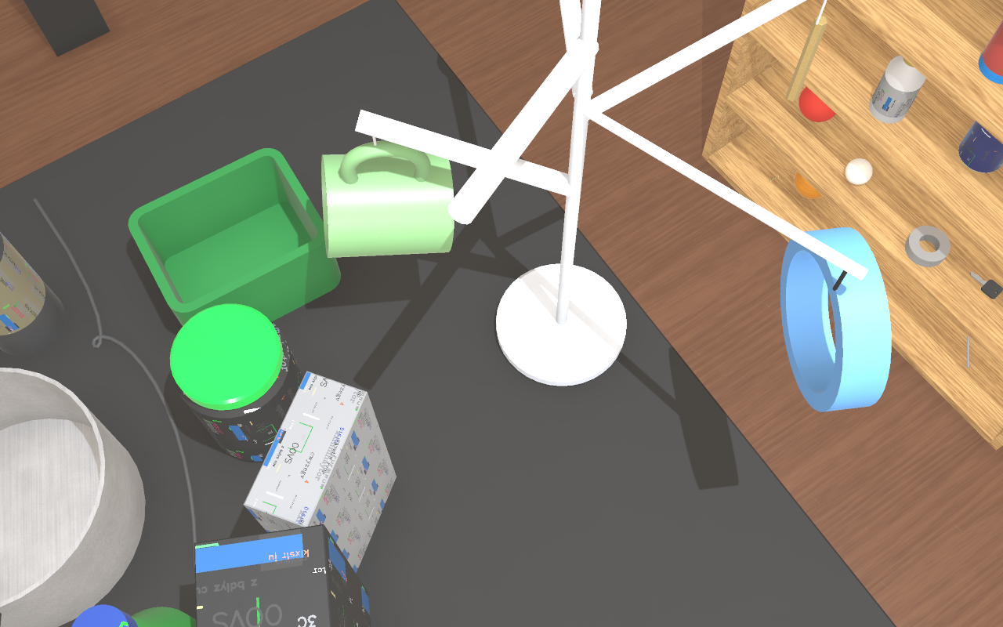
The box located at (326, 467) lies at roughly 63 centimeters from the camera.
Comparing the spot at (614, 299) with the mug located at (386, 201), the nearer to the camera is the mug located at (386, 201).
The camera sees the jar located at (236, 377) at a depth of 72 centimeters.
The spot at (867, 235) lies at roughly 174 centimeters from the camera.
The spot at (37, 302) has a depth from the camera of 82 centimeters.
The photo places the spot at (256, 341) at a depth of 73 centimeters.
